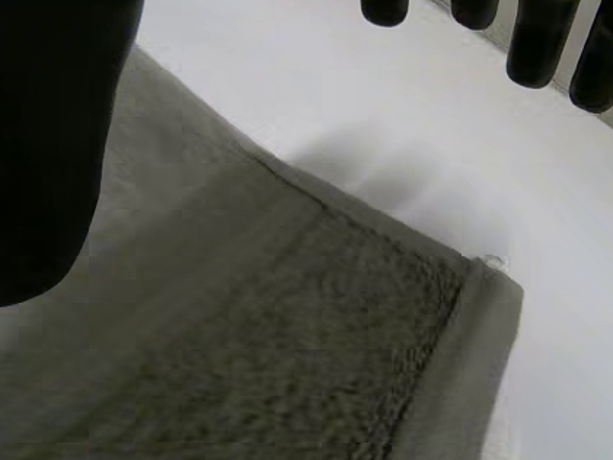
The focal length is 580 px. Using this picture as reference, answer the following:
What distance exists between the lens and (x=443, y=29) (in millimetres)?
463

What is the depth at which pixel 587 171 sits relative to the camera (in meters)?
0.39

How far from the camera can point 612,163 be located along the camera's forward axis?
1.380 ft

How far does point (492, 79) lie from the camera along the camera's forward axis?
0.43 meters
